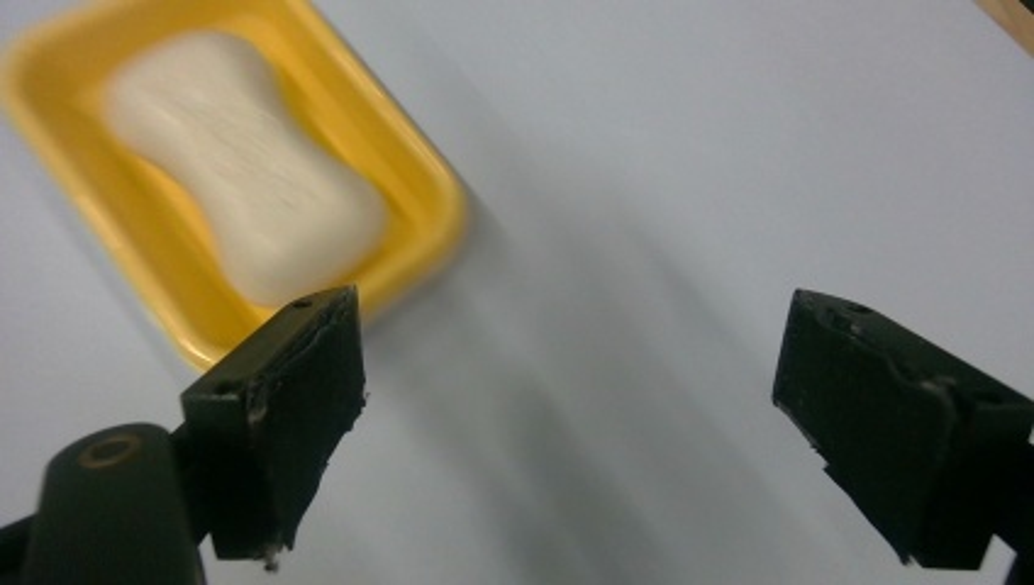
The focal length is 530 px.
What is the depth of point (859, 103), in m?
0.248
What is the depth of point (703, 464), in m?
0.193
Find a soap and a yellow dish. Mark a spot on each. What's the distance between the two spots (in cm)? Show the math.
Soap: at (196, 108), depth ≈ 15.3 cm
Yellow dish: at (145, 218), depth ≈ 16.6 cm
Offset in the image plane ≈ 3.8 cm
Depth offset = 16.6 − 15.3 = 1.3 cm
Total distance = √(offset in the image plane² + depth offset²) = √(3.8² + 1.3²) = 4.0 cm
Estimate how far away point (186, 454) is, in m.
0.063
